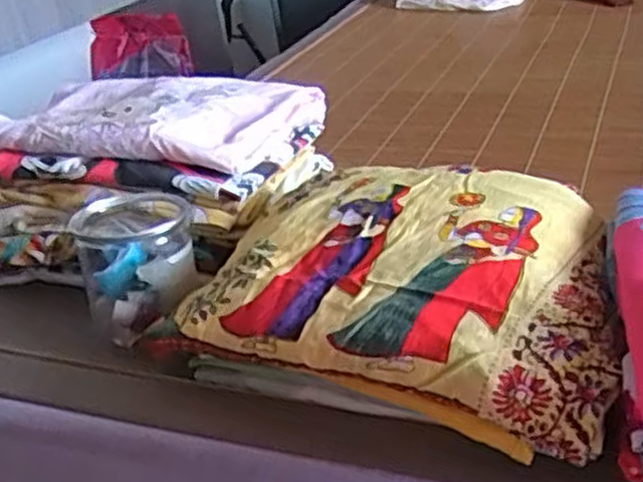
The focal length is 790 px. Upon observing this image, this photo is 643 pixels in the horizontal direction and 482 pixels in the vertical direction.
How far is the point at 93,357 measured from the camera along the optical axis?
0.623 meters

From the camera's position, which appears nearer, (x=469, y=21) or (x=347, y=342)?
(x=347, y=342)

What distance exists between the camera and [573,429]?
414 millimetres

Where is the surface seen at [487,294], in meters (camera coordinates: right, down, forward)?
(0.103, 0.033, 0.480)

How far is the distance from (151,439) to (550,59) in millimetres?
868

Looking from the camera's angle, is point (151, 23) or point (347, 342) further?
point (151, 23)

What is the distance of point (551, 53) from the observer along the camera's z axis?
1.197m

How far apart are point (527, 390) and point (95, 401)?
32.2cm

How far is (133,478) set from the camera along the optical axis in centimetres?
57.8

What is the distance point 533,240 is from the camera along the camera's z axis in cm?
52.6

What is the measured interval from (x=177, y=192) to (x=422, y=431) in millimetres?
297

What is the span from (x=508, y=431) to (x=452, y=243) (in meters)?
0.140

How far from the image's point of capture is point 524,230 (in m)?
0.533

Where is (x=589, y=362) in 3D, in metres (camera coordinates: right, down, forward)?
(0.153, 0.069, 0.441)

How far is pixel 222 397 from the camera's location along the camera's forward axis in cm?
56.6

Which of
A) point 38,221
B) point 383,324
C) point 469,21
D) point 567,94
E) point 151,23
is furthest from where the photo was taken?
point 151,23

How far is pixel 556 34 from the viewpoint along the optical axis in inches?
51.24

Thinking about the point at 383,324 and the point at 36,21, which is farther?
the point at 36,21

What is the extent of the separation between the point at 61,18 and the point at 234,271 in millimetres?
1167

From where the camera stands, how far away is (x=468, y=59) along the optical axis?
1220 millimetres

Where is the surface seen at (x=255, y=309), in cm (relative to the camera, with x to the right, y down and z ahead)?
(-4.2, 4.5, 52.5)

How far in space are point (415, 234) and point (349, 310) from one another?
0.085 meters

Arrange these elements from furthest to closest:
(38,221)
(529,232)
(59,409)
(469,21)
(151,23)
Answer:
(151,23) > (469,21) > (38,221) > (59,409) > (529,232)
